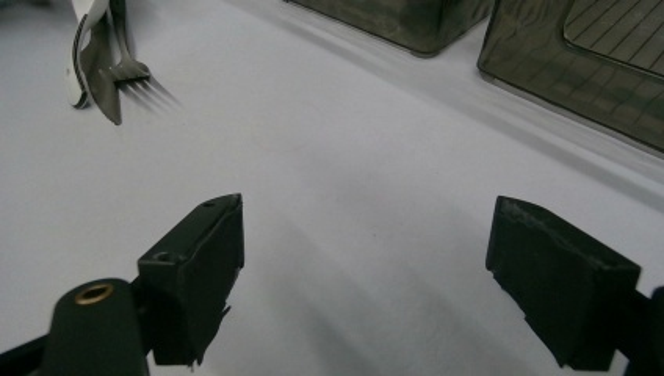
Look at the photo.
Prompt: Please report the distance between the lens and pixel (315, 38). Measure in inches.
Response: 9.1 inches

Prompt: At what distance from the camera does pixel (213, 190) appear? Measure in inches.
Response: 6.2 inches

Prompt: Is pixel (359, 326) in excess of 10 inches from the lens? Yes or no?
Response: no

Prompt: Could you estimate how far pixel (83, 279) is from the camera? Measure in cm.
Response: 13.6 centimeters

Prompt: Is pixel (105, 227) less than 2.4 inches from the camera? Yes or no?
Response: no

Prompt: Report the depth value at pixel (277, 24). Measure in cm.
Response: 24.9 centimeters

